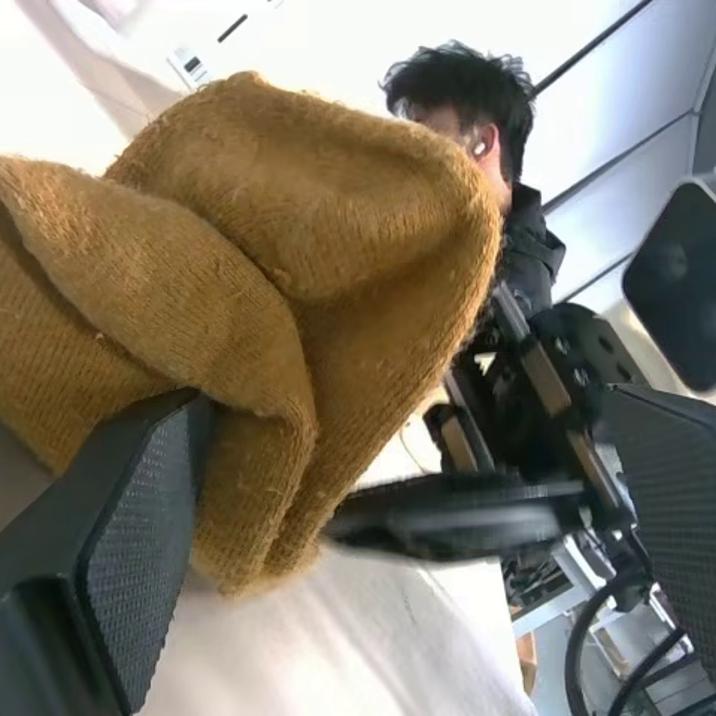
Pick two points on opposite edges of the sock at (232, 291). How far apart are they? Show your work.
Physical size ~ 6.5 cm
Edge pixels: (47, 161), (408, 415)
Size in pixels = sqrt((408 - 47)**2 + (415 - 161)**2) = 441 px
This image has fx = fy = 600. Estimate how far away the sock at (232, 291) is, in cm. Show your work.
Depth = focal length * physical size / size in pixels = 600 * 6.5 / 441 = 8.8 cm
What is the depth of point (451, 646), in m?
0.249
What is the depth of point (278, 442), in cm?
9.3
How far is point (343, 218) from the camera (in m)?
0.091
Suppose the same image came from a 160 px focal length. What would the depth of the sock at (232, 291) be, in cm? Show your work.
Depth = focal length * physical size / size in pixels = 160 * 6.5 / 441 = 2.4 cm
